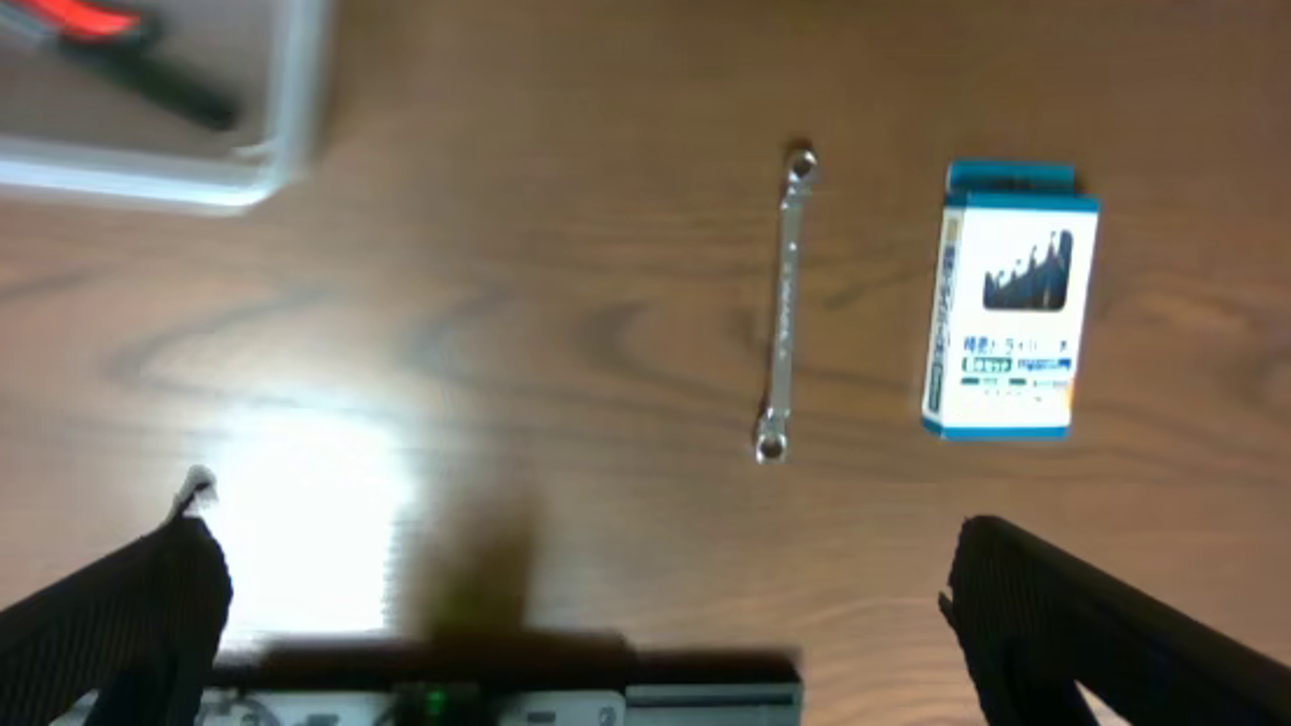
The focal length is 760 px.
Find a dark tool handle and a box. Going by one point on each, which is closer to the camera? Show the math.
Dark tool handle: pixel (155, 80), depth ≈ 34.8 cm
Box: pixel (1016, 220), depth ≈ 39.1 cm
Compare the depths: 34.8 < 39.1
Answer: dark tool handle
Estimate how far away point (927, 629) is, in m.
0.445
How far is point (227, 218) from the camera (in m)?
0.364
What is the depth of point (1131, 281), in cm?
42.8
